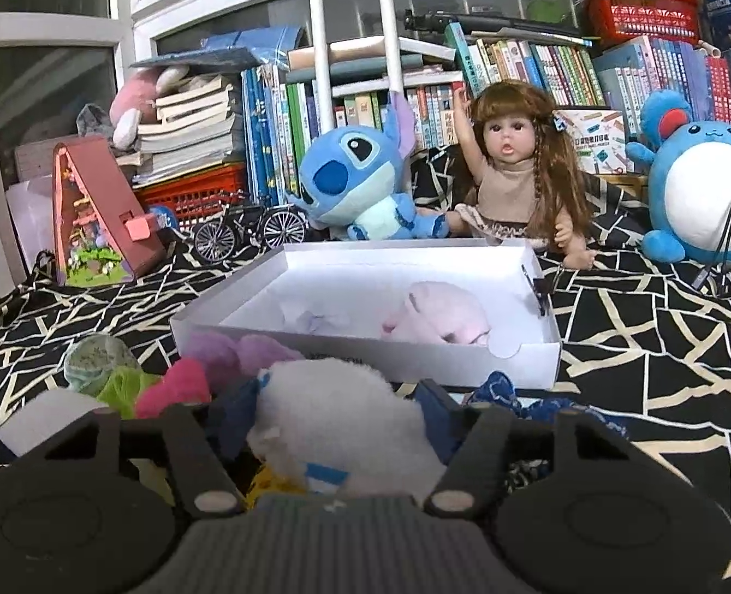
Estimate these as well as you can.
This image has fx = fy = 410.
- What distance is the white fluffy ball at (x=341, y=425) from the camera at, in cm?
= 13.5
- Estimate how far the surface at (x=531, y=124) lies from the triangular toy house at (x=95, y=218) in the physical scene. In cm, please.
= 64.8
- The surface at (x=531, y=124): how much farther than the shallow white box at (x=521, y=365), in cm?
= 19.2
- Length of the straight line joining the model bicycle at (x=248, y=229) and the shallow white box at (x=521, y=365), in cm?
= 48.9
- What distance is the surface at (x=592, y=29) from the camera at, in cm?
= 54.6
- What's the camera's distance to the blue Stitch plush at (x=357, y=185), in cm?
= 48.9
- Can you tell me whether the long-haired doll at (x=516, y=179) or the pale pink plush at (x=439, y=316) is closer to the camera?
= pale pink plush
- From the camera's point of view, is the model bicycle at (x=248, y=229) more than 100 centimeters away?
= Nope
